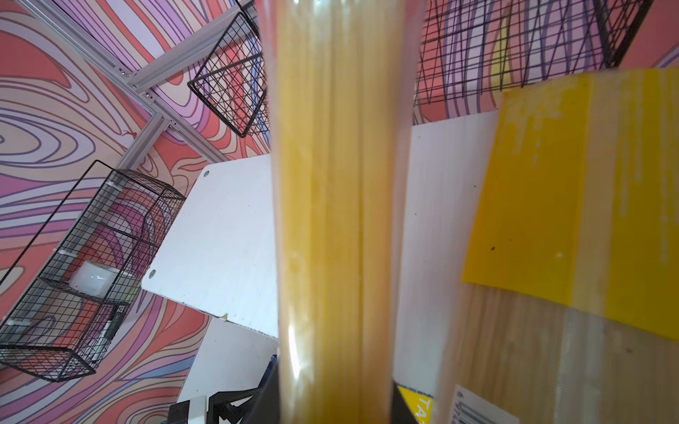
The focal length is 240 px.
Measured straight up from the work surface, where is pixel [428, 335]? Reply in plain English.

Pixel [428, 335] is 0.0 inches above the work surface.

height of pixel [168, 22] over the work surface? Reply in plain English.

Measured up from the work surface, pixel [168, 22] is at 5.8 inches.

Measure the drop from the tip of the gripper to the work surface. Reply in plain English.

The fingertips are 3.0 inches off the work surface.

